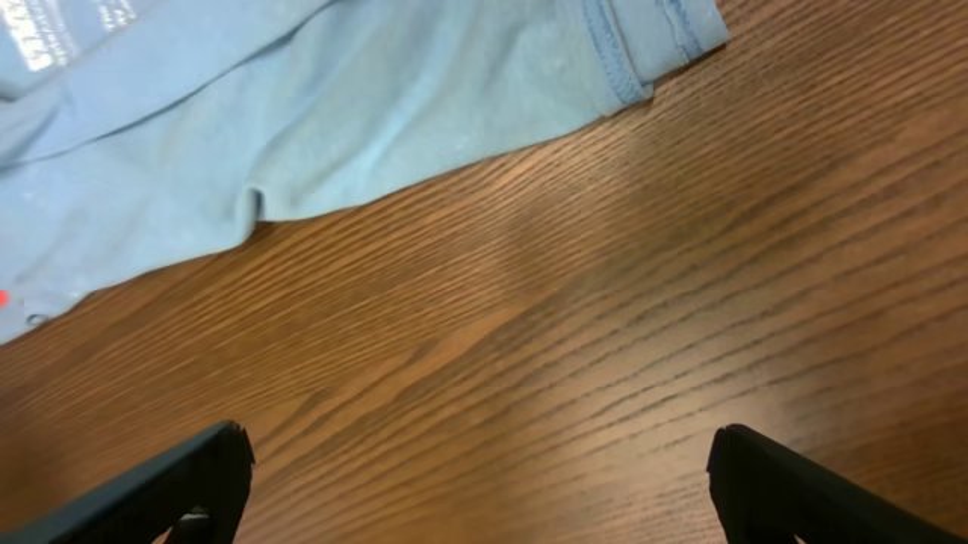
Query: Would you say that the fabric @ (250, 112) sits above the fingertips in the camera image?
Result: Yes.
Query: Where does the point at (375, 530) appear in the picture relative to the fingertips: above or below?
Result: In the picture, the point at (375, 530) is below the fingertips.
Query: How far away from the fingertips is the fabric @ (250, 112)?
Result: 8.2 inches, roughly.
